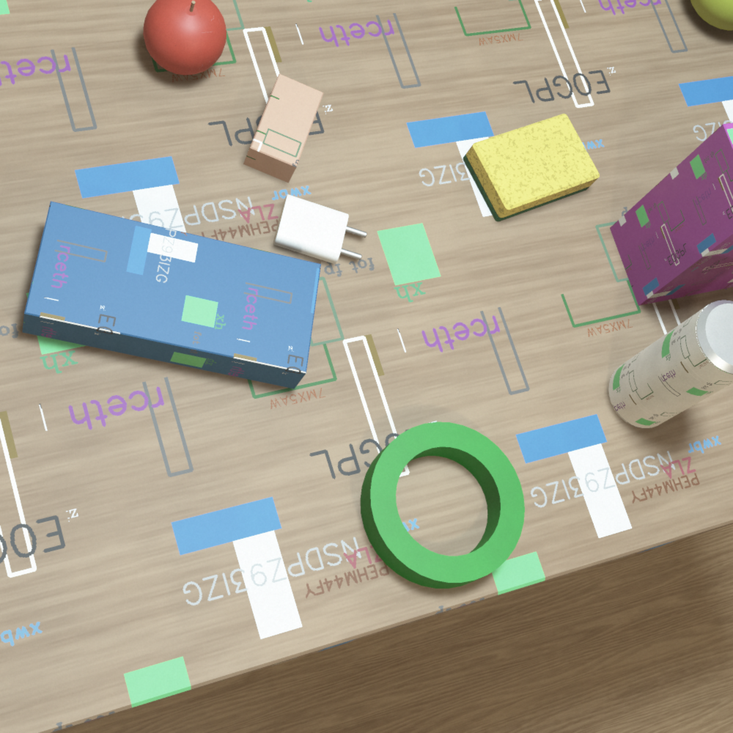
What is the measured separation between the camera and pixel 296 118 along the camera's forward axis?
0.901 meters

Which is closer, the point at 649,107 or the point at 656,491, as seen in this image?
the point at 656,491

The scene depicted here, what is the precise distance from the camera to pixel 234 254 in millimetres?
840

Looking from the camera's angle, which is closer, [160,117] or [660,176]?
[160,117]

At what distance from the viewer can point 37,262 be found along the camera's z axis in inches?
31.39

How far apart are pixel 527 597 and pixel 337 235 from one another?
92.6 centimetres

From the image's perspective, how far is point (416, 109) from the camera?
966 mm

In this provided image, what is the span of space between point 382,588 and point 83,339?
10.22 inches

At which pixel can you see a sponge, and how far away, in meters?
(530, 167), 0.950 meters

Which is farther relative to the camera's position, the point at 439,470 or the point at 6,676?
the point at 439,470

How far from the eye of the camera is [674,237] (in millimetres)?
906

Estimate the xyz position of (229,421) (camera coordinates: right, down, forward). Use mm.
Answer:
(-93, 38, 837)

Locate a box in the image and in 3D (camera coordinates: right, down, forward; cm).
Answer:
(172, 297), at (-12.9, -4.6, 81.7)

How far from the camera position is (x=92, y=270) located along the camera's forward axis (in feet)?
2.646

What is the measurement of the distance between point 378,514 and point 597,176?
336mm

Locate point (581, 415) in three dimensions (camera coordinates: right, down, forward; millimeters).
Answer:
(160, 36, 919)

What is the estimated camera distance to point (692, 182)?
876 millimetres

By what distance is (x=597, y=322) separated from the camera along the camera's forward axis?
3.117 ft
